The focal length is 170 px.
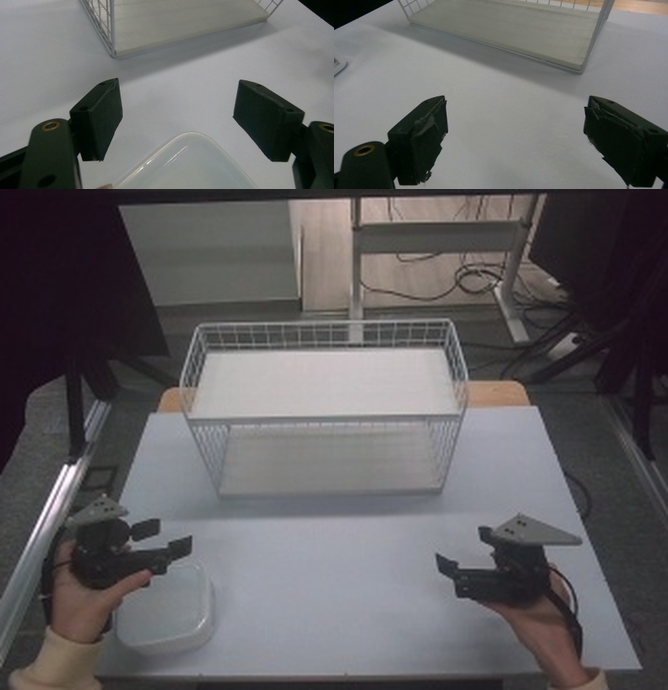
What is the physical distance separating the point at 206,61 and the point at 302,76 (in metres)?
0.213

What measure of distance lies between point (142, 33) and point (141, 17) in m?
0.041

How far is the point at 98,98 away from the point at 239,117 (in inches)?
3.20

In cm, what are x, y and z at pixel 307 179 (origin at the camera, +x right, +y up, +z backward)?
(5.4, -3.3, -6.6)

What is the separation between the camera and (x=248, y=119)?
96 mm

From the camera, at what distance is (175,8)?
329 mm

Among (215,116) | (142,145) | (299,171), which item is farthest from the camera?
(215,116)

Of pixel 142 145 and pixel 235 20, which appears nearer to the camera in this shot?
pixel 142 145

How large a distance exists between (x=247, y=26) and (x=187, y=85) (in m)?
0.243

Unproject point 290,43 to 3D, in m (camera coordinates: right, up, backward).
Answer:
(0.288, 0.119, -0.397)

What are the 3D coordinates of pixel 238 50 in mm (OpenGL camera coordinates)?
(139, 86, -333)

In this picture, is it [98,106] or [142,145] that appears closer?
[98,106]

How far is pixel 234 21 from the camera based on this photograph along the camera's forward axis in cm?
35.7

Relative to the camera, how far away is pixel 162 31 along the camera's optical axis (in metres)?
0.287

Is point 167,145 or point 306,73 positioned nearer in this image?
point 167,145

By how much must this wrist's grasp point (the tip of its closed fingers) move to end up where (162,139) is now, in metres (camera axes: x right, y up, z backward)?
(-0.011, -0.059, -0.099)

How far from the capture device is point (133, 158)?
0.188 meters

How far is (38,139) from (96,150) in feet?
0.076

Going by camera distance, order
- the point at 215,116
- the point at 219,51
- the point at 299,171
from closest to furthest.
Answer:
1. the point at 299,171
2. the point at 215,116
3. the point at 219,51

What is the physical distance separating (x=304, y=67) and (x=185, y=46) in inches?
10.63

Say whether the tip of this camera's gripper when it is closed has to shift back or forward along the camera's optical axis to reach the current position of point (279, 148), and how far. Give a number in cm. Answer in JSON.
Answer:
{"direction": "back", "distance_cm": 2.8}

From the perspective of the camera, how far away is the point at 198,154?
20.8 cm

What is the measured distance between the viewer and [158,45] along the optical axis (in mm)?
273

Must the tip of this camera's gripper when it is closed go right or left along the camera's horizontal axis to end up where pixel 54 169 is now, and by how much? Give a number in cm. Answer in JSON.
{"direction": "left", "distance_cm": 3.8}

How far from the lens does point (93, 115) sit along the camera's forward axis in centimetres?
7.3

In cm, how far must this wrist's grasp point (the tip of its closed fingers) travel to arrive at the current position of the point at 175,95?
13.6

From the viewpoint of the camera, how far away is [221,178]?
0.200 m
